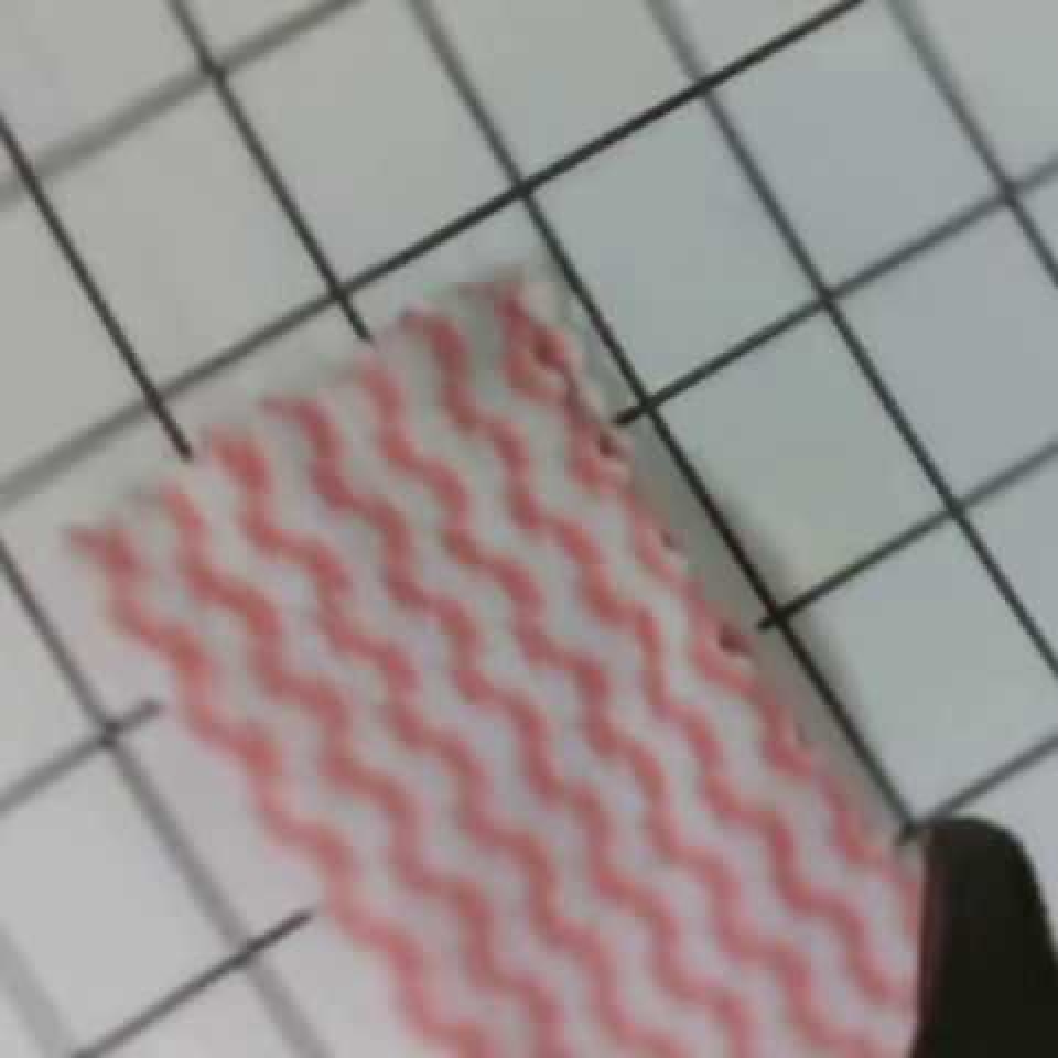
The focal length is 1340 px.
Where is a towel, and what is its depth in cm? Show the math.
Pixel: (486, 686)
Edge pixels: (319, 895), (723, 634)
Size in the image = √((723 - 319)² + (895 - 634)²) = 481 px
Real size ≈ 8.7 cm
Depth = focal length · real size / size in the image = 1340 · 8.7 / 481 = 24.2 cm
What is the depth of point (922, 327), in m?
0.253
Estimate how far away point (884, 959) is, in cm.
24.7
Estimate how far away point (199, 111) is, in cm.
25.0
